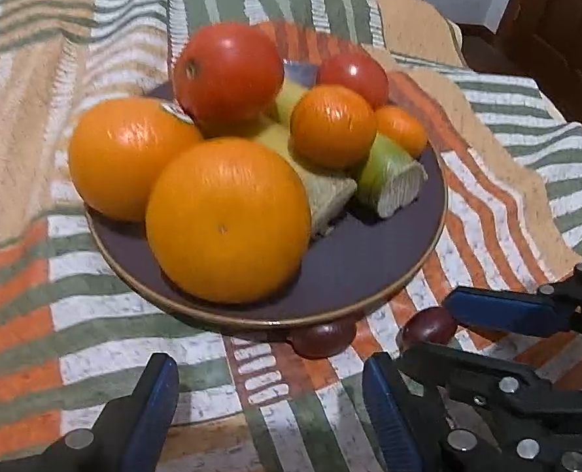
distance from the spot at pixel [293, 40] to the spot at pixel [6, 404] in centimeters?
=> 32.9 cm
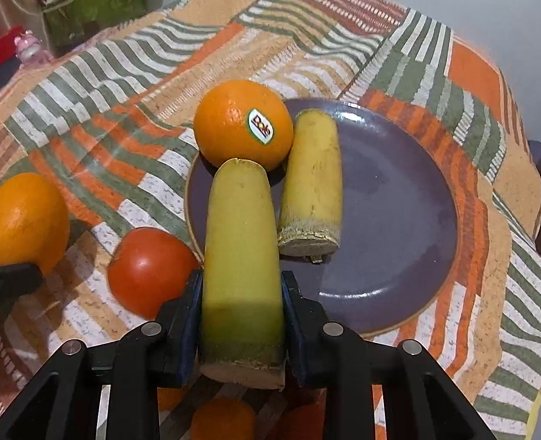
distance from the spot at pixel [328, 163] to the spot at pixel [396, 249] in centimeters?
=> 7.0 cm
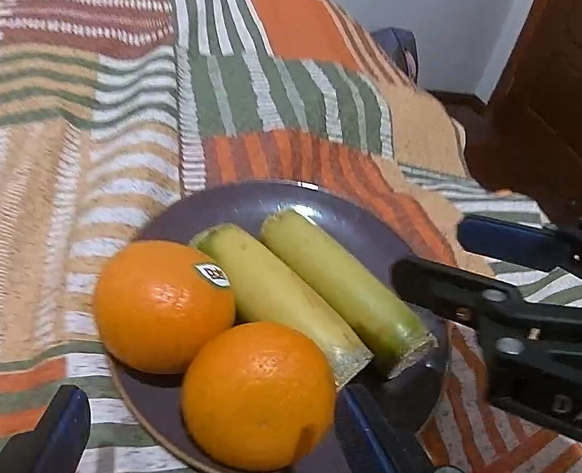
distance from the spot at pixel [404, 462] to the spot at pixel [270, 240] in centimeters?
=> 17.3 cm
